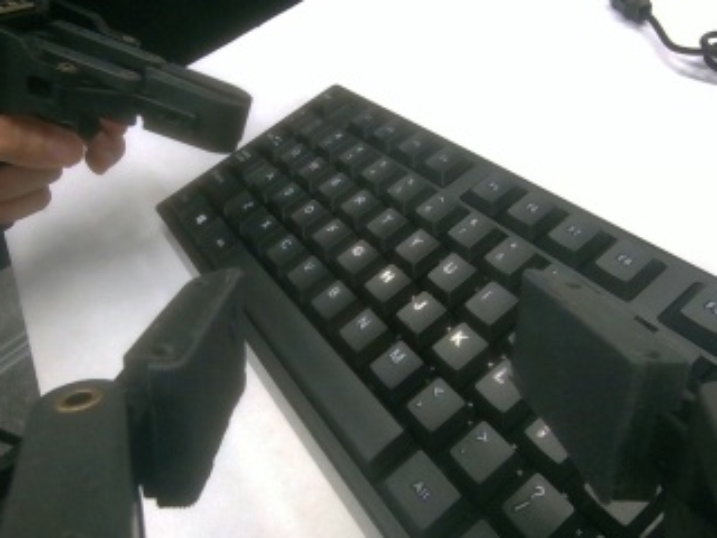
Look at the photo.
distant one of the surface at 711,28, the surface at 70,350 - The surface at 711,28
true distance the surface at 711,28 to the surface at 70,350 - 369 mm
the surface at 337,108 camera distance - 270 mm
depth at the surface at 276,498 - 162 mm
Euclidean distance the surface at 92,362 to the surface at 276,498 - 116 mm
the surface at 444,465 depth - 141 mm
